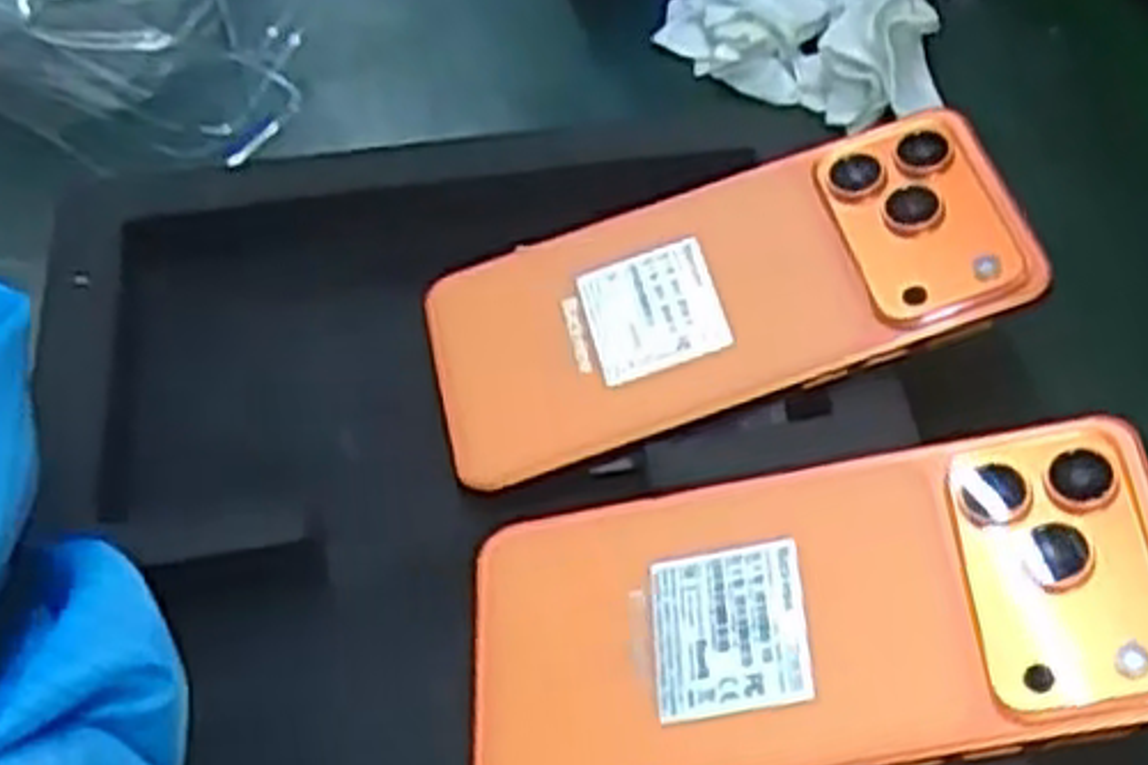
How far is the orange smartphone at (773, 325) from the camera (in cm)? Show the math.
Edges: (437, 393), (1012, 200)
True size across the line of sight ≈ 16.7 cm
Size in the image = √((1012 − 437)² + (393 − 200)²) = 607 px
Focal length ≈ 1440 px
Depth = focal length × true size / size in the image = 1440 × 16.7 / 607 = 39.6 cm
